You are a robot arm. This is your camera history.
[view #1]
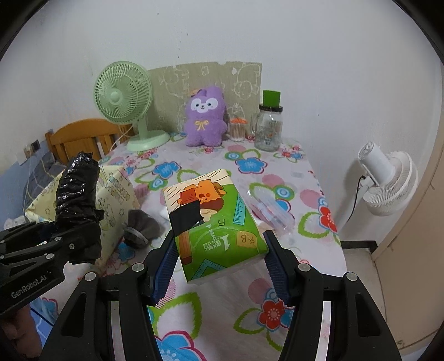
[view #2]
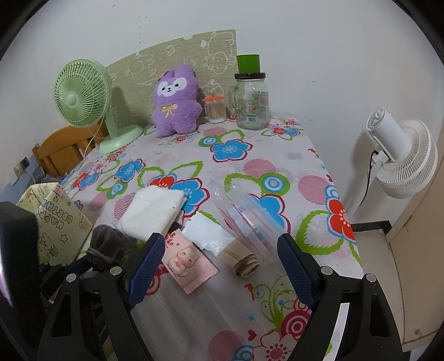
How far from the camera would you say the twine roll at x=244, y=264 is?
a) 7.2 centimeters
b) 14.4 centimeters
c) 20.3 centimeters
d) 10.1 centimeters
b) 14.4 centimeters
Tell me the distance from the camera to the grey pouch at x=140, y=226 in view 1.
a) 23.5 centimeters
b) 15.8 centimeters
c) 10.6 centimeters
a) 23.5 centimeters
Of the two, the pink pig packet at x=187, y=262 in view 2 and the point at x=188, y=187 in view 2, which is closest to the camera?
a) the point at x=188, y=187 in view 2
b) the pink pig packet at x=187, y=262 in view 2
b) the pink pig packet at x=187, y=262 in view 2
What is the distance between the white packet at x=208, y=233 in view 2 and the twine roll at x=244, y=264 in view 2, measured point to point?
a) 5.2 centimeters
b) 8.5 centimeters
a) 5.2 centimeters
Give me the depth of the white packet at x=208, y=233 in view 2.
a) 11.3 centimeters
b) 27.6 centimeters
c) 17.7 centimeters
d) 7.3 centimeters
c) 17.7 centimeters
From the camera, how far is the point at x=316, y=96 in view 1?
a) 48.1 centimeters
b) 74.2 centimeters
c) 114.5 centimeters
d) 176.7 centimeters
a) 48.1 centimeters
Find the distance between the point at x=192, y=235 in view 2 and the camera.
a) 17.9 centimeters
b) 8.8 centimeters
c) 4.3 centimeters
a) 17.9 centimeters
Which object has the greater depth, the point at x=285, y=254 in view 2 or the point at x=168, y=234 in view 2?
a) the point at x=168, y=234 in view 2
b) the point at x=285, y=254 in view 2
a) the point at x=168, y=234 in view 2
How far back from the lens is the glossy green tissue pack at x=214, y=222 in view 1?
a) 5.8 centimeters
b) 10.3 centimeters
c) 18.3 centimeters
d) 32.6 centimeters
b) 10.3 centimeters
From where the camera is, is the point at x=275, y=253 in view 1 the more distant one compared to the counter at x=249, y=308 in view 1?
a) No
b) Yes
a) No
